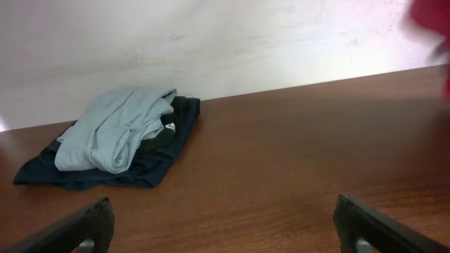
(1) If you cut the photo in half but wanted to keep the part of the navy garment at x=38, y=172, which half would you throw away, right or left?
Solution: right
(2) Which half of the photo should I crop off to keep the grey garment at x=119, y=121, right or left?
Solution: right
